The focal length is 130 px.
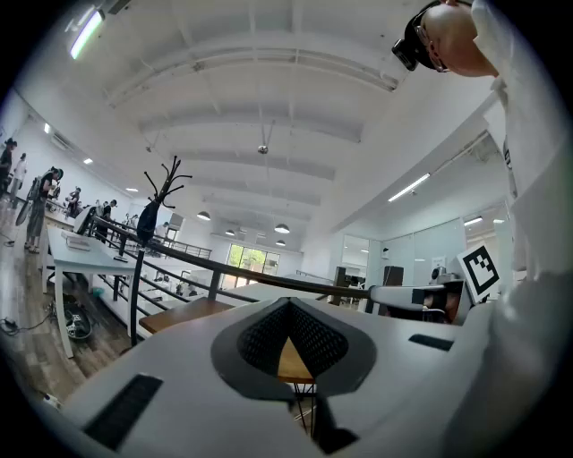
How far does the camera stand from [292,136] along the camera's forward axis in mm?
2687

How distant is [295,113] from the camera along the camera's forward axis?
6.958 feet

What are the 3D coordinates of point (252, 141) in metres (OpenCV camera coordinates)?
(-0.863, -2.295, 3.001)

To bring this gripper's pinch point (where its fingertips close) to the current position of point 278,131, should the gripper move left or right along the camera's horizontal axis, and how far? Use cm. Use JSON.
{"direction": "left", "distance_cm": 17.1}

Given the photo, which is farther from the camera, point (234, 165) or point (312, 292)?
point (234, 165)

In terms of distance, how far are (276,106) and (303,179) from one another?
2273mm

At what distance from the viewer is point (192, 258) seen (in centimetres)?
105.6

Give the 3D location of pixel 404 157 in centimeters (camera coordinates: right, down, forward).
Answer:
(126.3, -79.9, 107.0)

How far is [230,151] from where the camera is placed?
3.415 meters

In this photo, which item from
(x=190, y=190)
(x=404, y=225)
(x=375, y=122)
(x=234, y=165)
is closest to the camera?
(x=375, y=122)

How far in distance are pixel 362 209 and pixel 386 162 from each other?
0.839 m

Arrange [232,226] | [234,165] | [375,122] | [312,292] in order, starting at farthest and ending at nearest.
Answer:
[232,226], [234,165], [375,122], [312,292]

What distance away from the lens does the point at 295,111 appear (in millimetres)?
2082

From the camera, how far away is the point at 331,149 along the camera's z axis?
2815 millimetres

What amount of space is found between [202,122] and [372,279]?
6162mm

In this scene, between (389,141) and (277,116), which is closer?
(389,141)

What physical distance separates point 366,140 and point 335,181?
1.676 meters

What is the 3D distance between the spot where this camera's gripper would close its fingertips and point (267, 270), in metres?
6.937

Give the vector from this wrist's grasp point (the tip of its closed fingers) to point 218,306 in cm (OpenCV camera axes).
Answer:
(-51.0, 50.2, 76.9)

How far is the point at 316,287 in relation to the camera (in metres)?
1.079

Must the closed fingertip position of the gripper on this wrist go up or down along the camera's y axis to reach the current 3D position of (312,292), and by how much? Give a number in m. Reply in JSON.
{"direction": "down", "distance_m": 0.456}

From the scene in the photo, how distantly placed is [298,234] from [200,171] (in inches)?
213.22

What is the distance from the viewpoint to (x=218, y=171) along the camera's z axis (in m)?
4.295

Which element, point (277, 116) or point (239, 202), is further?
point (239, 202)

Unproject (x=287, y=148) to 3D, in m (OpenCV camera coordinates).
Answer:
(0.041, -2.099, 3.048)

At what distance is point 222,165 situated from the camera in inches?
157.13

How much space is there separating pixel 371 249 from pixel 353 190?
8.115ft
